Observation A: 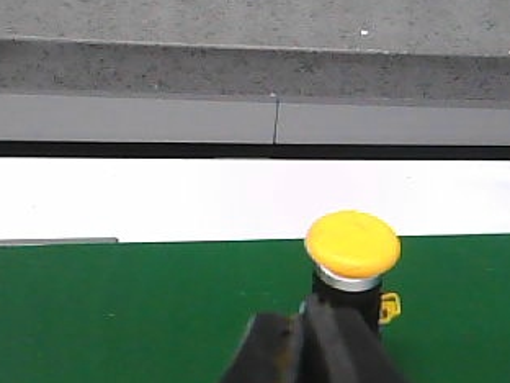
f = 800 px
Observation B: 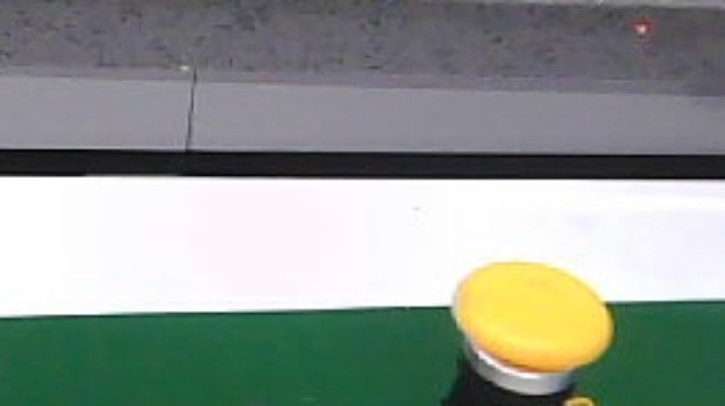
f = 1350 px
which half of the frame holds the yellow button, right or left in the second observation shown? right
